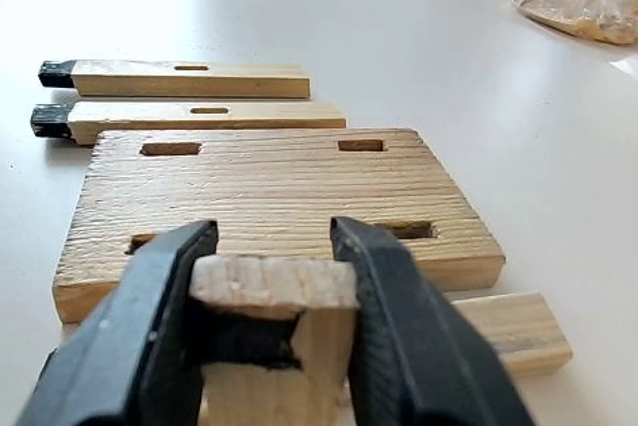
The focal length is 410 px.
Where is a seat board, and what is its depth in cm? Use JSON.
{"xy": [269, 190], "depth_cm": 21.5}
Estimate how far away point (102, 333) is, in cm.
6.0
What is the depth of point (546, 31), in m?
0.510
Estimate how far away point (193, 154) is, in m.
0.245
